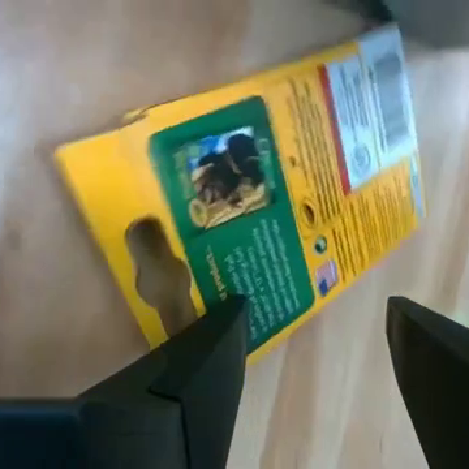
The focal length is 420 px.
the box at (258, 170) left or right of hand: left
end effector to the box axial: 0.02 m
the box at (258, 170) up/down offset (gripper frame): 0.03 m up
